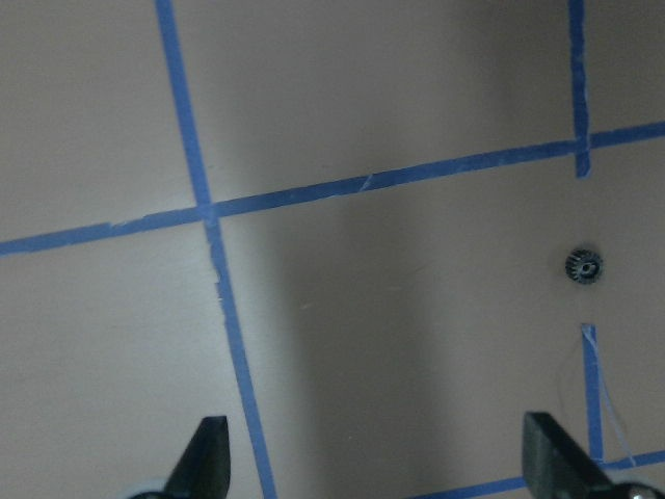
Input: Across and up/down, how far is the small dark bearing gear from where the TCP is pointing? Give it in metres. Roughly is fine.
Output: Approximately 0.14m right and 0.03m up.
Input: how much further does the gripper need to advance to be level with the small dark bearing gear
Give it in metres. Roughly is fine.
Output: The small dark bearing gear is 0.15m ahead.
